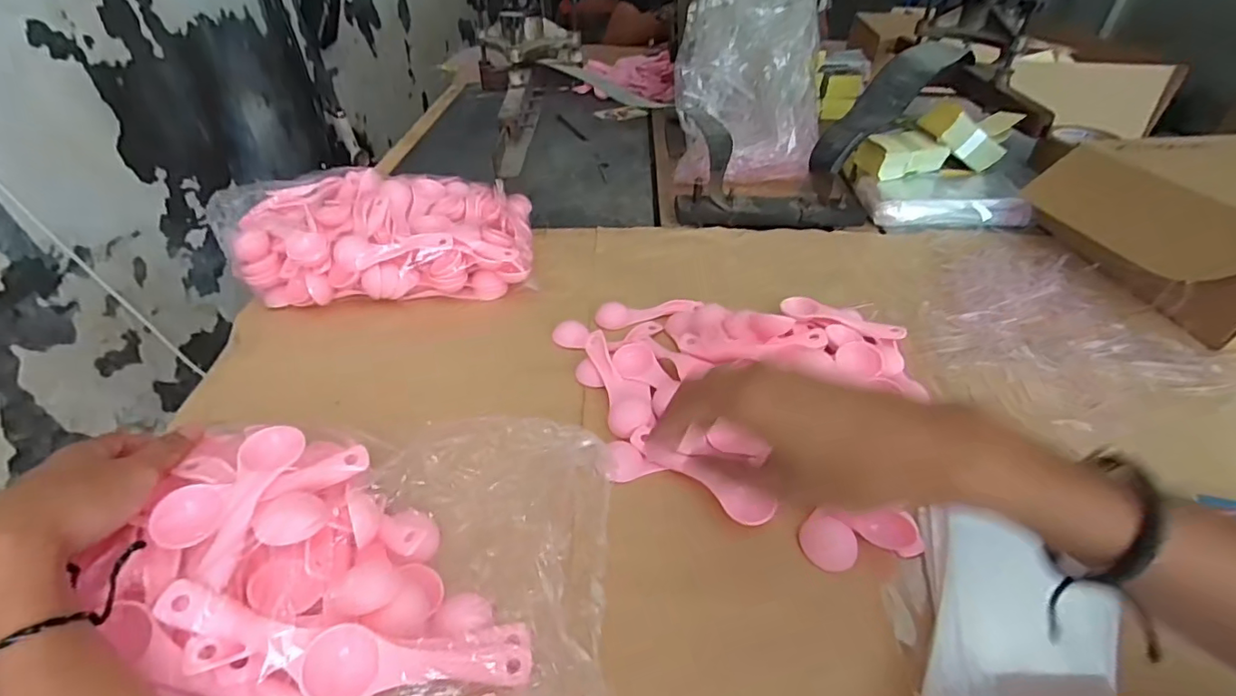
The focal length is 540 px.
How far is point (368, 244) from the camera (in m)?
0.56
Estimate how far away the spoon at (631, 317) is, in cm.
54.4
